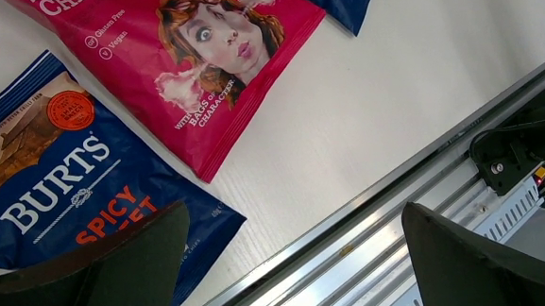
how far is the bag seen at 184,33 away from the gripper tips 19.4 centimeters
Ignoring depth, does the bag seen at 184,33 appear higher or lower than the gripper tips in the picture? higher
